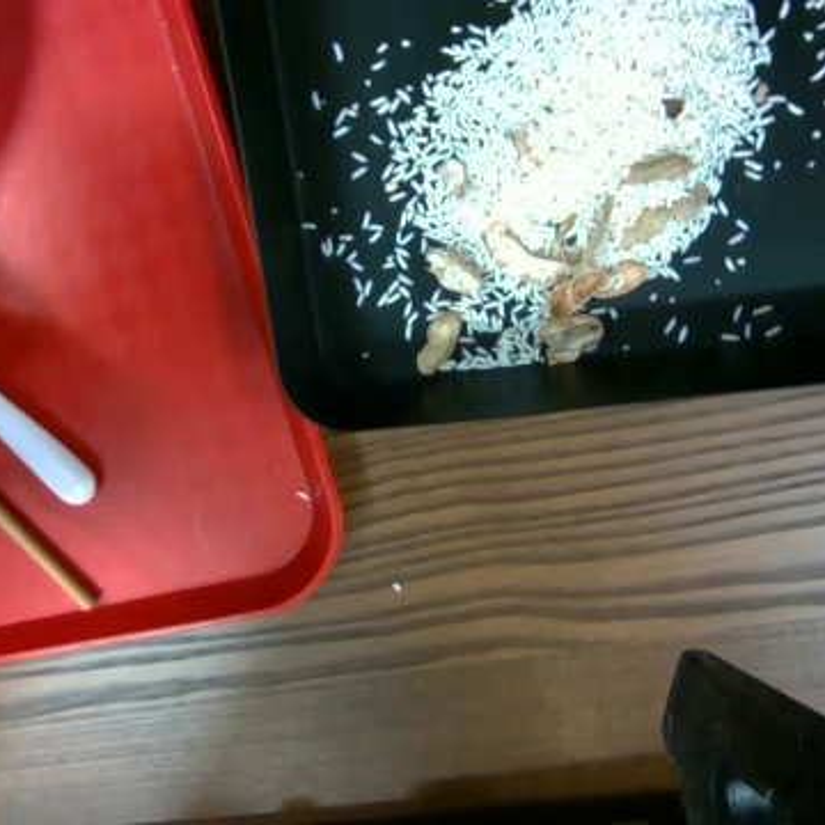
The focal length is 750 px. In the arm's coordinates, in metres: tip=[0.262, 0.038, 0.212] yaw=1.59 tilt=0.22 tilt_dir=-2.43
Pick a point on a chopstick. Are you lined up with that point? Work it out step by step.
Chopstick: pixel (30, 541)
Going straight down, the gripper lands at: (390, 360)
Gap right in the picture ≈ -0.168 m
Gap up in the picture ≈ -0.094 m
Picture right, in the arm's axes = (cos(yaw), sin(yaw)) = (cos(1.59), sin(1.59)) = (-0.019, 1.000)
Picture up, in the arm's axes = (-sin(yaw), cos(yaw)) = (-1.000, -0.019)
Move = gap right * picture right + gap up * picture up = -0.168 * (-0.019, 1.000) + (-0.094) * (-1.000, -0.019) = (0.097, -0.166) m
Goal = tip + move = (0.262, 0.038) + (0.097, -0.166) = (0.359, -0.128) m
Distance to move = sqrt(0.097^2 + (-0.166)^2) = 0.192 m
Lined up (within 0.02 m)? 0.192 >= 0.02, so no
